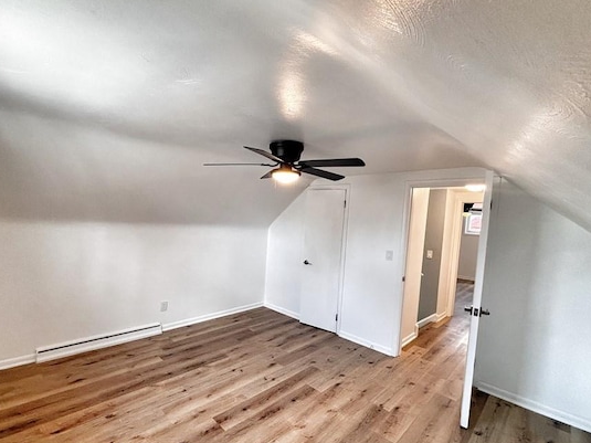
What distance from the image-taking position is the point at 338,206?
393 cm

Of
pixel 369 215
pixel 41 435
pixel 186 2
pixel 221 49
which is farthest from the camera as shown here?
pixel 369 215

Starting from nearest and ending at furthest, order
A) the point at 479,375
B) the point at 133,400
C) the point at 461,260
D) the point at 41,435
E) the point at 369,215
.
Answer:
the point at 41,435
the point at 133,400
the point at 479,375
the point at 369,215
the point at 461,260

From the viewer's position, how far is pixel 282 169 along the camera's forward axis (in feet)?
7.74

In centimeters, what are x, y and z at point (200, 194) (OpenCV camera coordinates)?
(-114, -31, 348)

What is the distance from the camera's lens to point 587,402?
7.73 feet

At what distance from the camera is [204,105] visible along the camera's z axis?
1.69m

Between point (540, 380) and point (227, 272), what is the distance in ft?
12.4

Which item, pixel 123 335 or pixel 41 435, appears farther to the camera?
pixel 123 335

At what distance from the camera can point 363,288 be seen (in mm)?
3664

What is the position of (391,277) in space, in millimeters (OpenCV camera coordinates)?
(1124, 674, 3416)

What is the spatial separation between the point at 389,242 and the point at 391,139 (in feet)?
5.23

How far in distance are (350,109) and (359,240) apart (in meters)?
2.29

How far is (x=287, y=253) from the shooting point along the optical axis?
4.70m

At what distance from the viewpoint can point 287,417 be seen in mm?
2228

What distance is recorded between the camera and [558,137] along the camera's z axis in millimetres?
839

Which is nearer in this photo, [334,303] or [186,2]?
[186,2]

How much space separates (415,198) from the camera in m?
3.56

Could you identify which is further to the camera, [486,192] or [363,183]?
[363,183]

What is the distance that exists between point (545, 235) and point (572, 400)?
54.6 inches

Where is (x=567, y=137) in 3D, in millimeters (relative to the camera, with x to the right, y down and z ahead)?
(712, -217, 800)

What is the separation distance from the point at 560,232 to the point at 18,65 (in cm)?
379

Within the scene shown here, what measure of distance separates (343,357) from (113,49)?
3.34m
